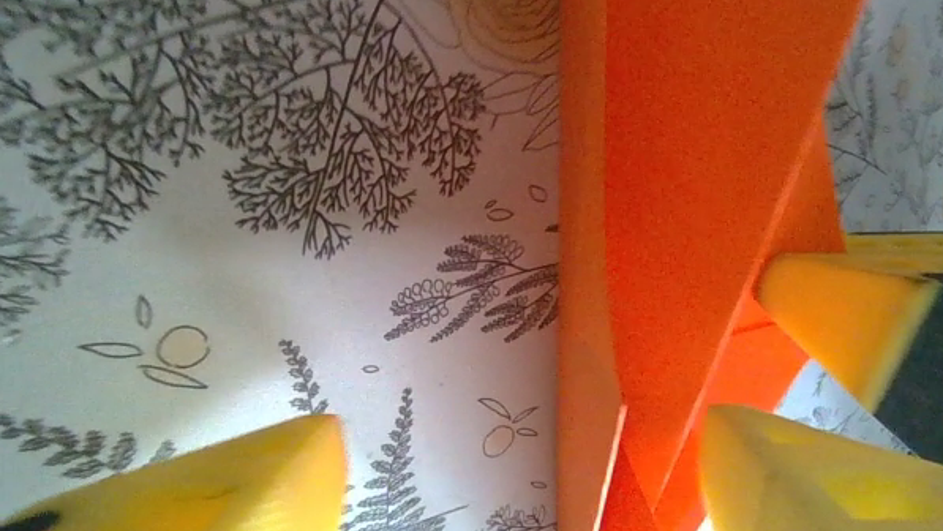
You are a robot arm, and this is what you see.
gripper to the red-orange paper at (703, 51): go left or go right?
Right.
i need the depth for the red-orange paper
Report lengths in cm.
10.5 cm.
